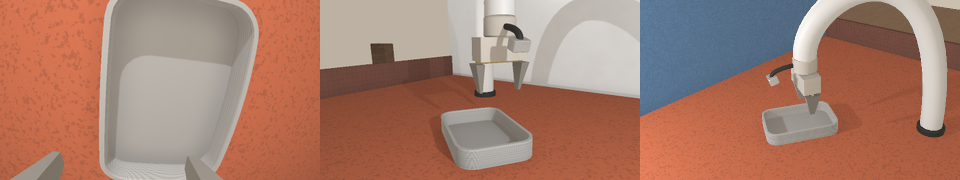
the tray located at <171, 80> depth from viewpoint - 8.7 inches
the point at <276, 105> camera depth - 10.4 inches
extra camera distance the point at <207, 96> compared to the point at <84, 21> - 1.9 inches
